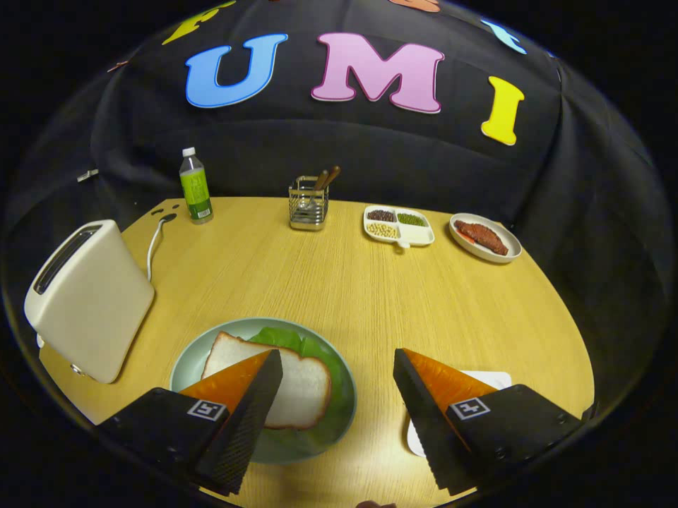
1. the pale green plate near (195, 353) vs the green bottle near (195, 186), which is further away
The green bottle
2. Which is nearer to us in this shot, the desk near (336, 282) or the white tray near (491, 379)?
The white tray
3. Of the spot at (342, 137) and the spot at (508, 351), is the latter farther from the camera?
No
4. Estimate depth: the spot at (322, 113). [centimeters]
50.7 cm
